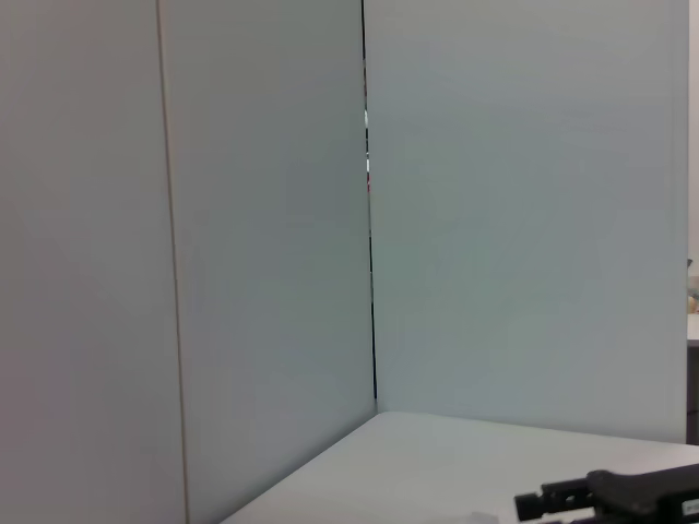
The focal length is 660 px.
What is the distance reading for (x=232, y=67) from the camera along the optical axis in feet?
2.171

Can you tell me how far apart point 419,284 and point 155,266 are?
1.454ft

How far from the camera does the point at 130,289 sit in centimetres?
54.7

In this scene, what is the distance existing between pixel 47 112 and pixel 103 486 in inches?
11.32

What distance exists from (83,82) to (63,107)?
28 millimetres

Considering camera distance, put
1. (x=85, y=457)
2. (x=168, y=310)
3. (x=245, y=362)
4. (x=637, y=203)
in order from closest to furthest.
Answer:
(x=85, y=457) < (x=168, y=310) < (x=245, y=362) < (x=637, y=203)

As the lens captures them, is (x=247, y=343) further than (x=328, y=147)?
No

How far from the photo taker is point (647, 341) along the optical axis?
0.805 metres

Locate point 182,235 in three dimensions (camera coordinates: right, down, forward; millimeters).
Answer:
(-143, -26, 600)

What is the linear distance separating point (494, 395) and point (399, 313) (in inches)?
6.65

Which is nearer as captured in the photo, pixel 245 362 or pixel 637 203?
pixel 245 362

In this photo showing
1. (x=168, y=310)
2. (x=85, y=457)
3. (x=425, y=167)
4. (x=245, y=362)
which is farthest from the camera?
(x=425, y=167)

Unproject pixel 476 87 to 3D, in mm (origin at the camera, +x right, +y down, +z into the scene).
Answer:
(173, -228, 860)

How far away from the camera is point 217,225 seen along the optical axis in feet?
2.112

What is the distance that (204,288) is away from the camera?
2.062ft

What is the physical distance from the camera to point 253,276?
69.6 centimetres

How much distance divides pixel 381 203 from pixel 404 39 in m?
0.221

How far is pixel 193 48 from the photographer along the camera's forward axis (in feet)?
2.008

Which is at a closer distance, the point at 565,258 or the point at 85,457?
the point at 85,457

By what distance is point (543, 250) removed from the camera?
0.845m

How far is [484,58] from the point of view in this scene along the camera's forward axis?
33.52 inches

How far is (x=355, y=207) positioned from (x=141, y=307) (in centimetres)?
40.7

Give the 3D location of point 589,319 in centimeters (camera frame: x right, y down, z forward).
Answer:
(30.6, 6.8, 83.1)
